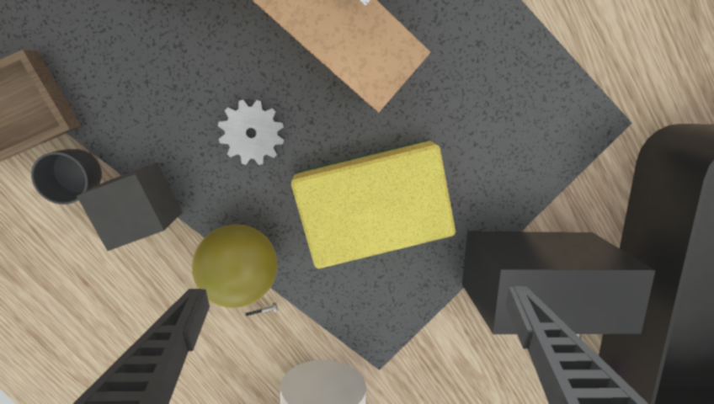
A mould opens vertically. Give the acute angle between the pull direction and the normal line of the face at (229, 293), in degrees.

Approx. 15 deg.

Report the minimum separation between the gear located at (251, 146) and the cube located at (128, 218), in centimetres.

Approx. 4.8 centimetres.

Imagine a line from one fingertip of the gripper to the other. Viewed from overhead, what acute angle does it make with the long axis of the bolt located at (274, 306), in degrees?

Approx. 14 deg.

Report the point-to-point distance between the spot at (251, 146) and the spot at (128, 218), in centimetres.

Approx. 9.0 centimetres.

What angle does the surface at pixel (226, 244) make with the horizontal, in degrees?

Approx. 52 deg.

